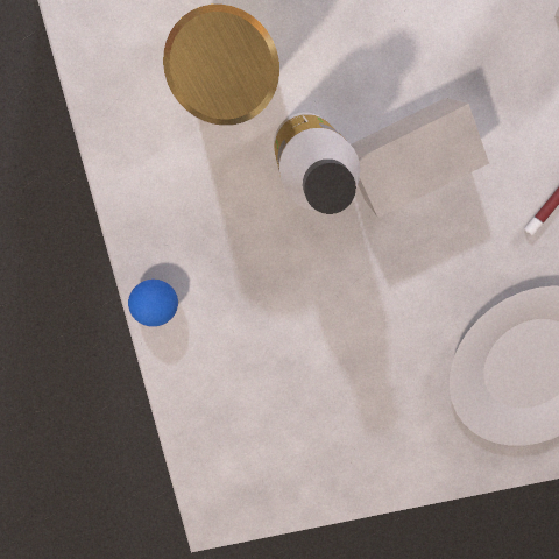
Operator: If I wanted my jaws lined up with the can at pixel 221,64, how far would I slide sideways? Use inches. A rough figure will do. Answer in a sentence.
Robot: With respect to the gripper tips, the lateral displacement of the can at pixel 221,64 is 3 inches to the left.
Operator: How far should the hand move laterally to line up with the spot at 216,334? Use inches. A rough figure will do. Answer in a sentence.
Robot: In the left-right direction, the spot at 216,334 is displaced from the claw by 5 inches to the left.
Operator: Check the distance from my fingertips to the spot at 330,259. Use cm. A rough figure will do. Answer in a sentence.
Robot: The straight-line distance between the gripper tips and the spot at 330,259 is 42 centimetres.
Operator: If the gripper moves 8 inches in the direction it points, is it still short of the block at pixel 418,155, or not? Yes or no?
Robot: yes
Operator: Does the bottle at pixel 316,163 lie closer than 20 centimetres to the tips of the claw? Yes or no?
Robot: no
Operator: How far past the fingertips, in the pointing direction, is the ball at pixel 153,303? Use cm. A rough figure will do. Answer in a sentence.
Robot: The approach depth from the fingertips to the ball at pixel 153,303 is about 33 centimetres.
